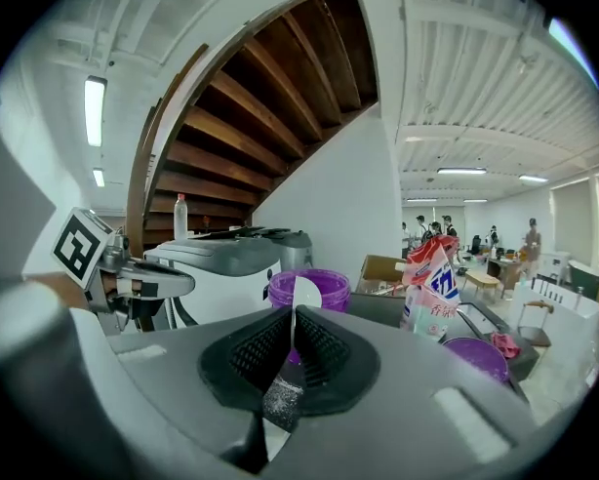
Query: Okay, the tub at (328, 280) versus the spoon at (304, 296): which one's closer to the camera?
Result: The spoon is the nearer one.
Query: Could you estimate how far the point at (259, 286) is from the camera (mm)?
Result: 552mm.
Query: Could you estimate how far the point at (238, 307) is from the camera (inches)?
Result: 18.5in, roughly.
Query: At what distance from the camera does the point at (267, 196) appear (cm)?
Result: Around 175.2cm.
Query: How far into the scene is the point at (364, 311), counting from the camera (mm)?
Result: About 434mm from the camera.
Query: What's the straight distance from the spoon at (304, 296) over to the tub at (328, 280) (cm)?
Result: About 23.9cm apart.
